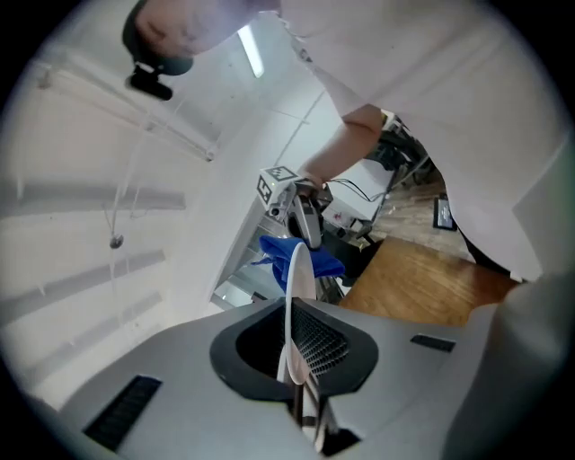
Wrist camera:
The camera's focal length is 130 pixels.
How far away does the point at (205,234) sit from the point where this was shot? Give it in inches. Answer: About 103.5 inches.
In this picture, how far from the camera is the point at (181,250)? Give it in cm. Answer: Estimated at 272.0 centimetres.
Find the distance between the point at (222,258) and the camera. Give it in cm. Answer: Estimated at 268.3 centimetres.
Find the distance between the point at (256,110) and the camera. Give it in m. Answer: I'd say 2.209 metres.
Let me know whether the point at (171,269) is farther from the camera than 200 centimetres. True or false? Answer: true
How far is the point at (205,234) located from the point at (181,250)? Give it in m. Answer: The distance is about 0.859 metres.
